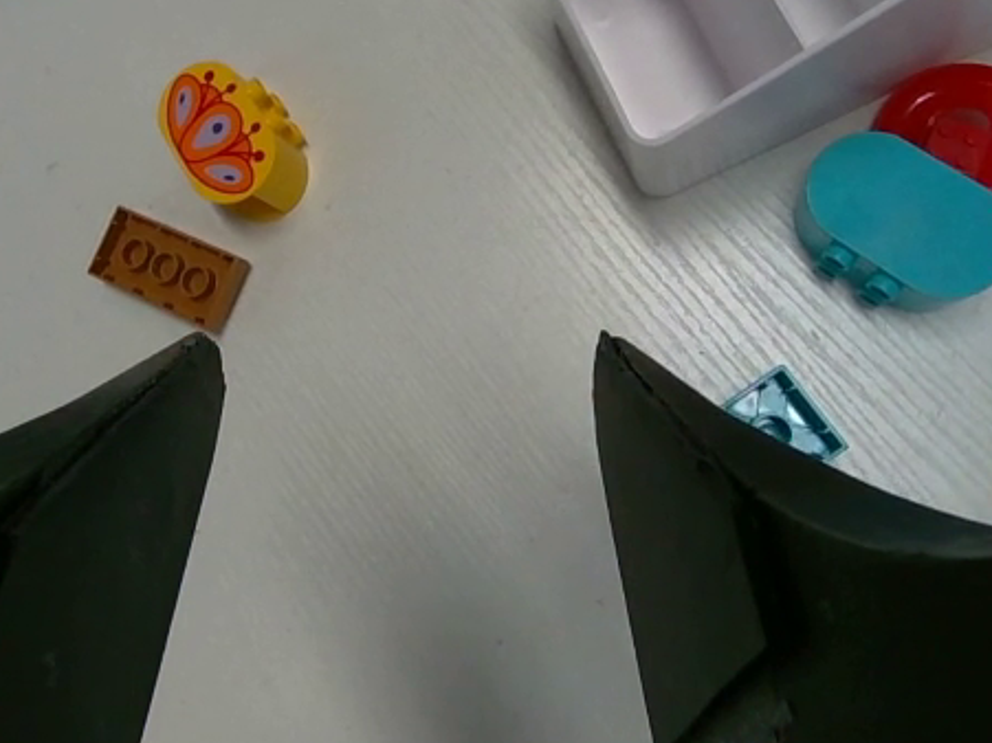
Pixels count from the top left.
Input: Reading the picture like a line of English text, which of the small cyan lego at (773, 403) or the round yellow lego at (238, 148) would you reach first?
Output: the round yellow lego
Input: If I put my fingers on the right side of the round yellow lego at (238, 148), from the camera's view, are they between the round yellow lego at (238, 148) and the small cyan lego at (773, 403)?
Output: yes
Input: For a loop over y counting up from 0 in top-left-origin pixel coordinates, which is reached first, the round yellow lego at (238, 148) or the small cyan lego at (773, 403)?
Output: the round yellow lego
